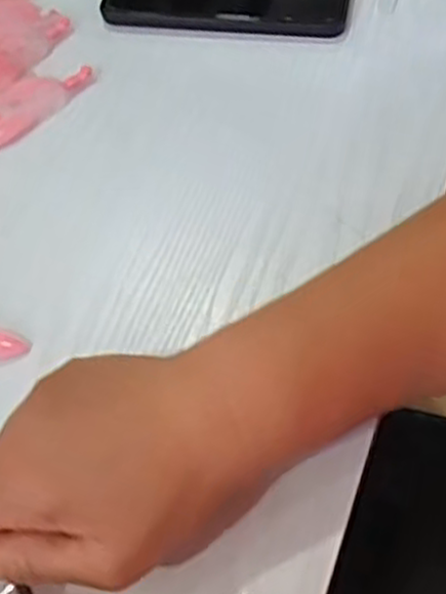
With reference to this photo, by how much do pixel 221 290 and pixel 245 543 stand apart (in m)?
0.118

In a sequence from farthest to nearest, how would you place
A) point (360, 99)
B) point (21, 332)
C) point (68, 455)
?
point (360, 99) → point (21, 332) → point (68, 455)

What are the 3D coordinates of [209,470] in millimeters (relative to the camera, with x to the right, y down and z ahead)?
(-5, 63, 296)

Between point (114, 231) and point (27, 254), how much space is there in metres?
0.047

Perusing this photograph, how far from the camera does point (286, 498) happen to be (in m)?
0.338

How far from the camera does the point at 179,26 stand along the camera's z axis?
48.3cm

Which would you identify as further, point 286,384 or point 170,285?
point 170,285

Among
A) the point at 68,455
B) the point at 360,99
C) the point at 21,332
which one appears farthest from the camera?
the point at 360,99

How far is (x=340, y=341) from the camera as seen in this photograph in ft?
1.000

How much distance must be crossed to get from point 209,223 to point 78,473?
0.532 feet

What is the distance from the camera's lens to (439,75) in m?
0.435

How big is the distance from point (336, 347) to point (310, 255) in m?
0.101

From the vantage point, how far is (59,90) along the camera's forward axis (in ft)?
1.526

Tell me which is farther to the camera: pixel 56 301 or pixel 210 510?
pixel 56 301

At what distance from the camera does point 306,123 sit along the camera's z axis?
1.434 feet

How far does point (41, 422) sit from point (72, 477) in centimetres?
2.4

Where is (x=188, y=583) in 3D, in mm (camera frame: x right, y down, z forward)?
(-14, 114, 331)

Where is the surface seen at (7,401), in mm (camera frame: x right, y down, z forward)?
(-100, 48, 377)

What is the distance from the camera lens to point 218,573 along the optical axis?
330mm

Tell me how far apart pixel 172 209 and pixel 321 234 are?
0.080 metres

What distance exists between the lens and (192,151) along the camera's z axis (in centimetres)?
43.4

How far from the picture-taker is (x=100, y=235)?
1.361 feet
